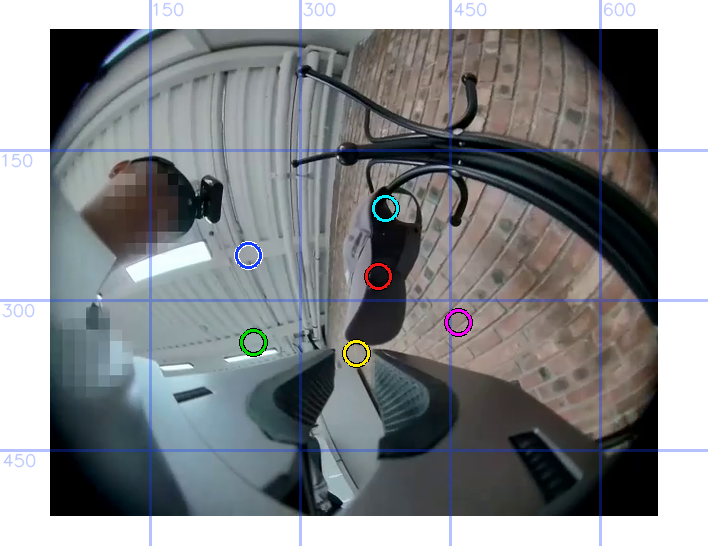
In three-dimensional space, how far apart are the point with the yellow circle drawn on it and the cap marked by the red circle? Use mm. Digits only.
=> 1531
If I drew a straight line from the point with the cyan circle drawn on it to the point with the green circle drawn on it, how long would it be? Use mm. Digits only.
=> 3321
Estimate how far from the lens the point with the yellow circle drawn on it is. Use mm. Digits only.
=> 1506
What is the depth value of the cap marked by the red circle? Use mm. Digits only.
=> 242
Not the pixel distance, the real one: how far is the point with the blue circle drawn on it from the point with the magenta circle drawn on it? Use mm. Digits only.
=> 1863
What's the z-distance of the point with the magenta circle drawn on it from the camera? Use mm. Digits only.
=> 414
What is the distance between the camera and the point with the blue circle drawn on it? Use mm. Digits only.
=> 1394
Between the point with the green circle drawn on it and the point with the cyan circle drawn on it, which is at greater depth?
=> point with the green circle drawn on it
